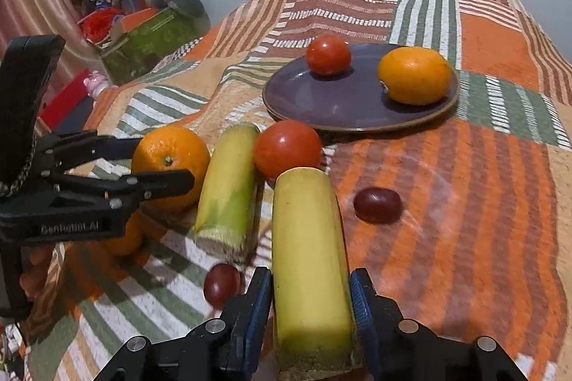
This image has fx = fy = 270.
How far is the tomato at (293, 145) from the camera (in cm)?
18.0
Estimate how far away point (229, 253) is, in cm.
14.3
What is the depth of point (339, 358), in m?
0.084
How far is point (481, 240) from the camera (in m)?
0.132
